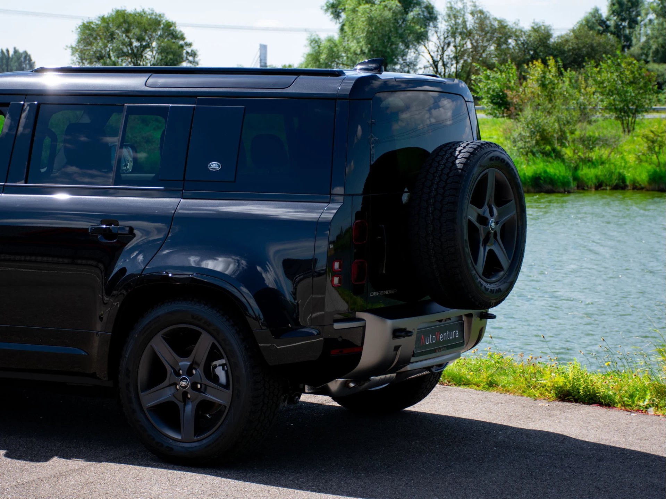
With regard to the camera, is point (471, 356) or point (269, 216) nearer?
point (269, 216)

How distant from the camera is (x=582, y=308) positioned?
42.9 ft

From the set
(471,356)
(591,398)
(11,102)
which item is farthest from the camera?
(471,356)

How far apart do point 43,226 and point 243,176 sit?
121 centimetres

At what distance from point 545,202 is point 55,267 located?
2454 centimetres

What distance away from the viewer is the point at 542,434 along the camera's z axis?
5.07 meters

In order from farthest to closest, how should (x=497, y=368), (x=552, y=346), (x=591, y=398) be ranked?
1. (x=552, y=346)
2. (x=497, y=368)
3. (x=591, y=398)

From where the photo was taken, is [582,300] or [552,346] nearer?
[552,346]

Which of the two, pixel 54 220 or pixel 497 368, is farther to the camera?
pixel 497 368

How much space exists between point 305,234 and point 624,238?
17.5 m

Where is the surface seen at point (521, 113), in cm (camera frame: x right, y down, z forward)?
(837, -606, 3594)

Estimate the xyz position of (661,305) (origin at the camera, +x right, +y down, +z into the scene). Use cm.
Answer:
(536, 92, 1321)

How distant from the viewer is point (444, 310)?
443cm

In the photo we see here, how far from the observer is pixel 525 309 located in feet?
42.0

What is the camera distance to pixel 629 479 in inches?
166

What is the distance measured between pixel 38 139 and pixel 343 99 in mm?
1882

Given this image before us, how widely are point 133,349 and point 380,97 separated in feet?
6.13

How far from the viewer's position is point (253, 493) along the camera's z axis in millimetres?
3873

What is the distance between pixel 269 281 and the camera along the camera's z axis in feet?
13.1

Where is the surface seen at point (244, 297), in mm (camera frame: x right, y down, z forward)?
(-441, 239, 4016)

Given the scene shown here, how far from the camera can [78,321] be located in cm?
446

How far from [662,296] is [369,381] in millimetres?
11178

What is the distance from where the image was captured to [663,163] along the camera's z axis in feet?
100
